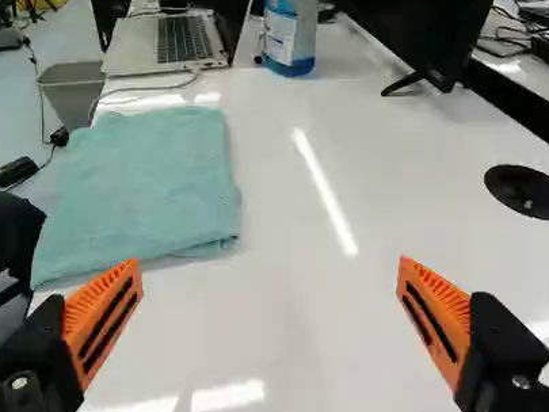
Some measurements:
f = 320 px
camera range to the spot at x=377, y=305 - 0.26 m.
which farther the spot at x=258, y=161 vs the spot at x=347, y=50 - The spot at x=347, y=50.
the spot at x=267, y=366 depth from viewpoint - 0.22 m.
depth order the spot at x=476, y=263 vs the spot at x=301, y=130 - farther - The spot at x=301, y=130.
